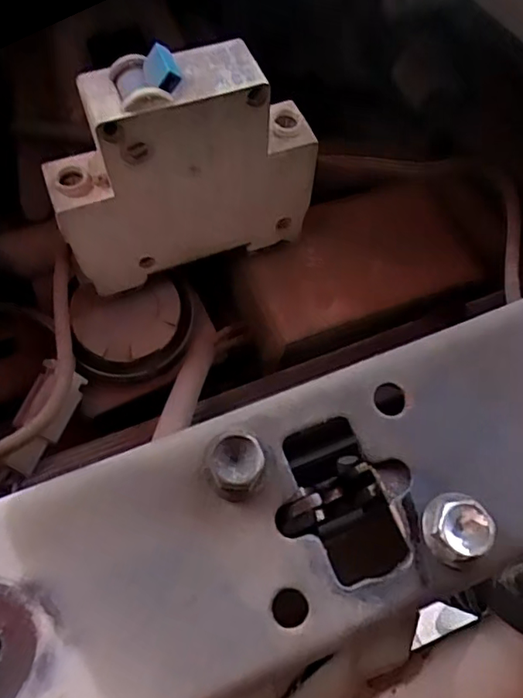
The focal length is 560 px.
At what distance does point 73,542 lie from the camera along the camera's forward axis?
10.2cm

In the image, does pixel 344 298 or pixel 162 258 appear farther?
pixel 344 298

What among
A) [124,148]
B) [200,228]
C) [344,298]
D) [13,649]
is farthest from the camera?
[344,298]

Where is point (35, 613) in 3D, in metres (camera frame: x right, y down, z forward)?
(-0.039, 0.046, 0.097)

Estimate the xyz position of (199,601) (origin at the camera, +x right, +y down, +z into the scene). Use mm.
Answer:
(-11, 45, 100)

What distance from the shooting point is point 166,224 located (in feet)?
0.55

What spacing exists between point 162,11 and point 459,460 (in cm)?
16.4

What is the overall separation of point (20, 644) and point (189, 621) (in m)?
0.03

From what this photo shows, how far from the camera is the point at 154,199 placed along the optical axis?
15.5 cm

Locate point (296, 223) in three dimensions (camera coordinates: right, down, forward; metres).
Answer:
(0.012, -0.042, 0.188)

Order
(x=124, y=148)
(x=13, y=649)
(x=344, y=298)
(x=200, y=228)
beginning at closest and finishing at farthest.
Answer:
(x=13, y=649) → (x=124, y=148) → (x=200, y=228) → (x=344, y=298)

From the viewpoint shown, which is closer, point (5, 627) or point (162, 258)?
point (5, 627)

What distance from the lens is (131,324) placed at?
0.610 feet

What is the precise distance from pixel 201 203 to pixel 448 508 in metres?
0.11

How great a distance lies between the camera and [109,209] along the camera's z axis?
5.96 inches

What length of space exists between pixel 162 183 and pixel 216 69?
0.03m

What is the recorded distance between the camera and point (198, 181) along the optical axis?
156 millimetres

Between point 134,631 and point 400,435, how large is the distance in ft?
0.20

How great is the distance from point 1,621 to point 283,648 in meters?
0.05

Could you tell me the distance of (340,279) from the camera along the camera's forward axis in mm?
199

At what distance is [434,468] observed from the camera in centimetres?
11.0

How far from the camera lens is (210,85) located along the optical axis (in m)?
0.14

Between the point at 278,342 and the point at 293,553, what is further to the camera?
the point at 278,342
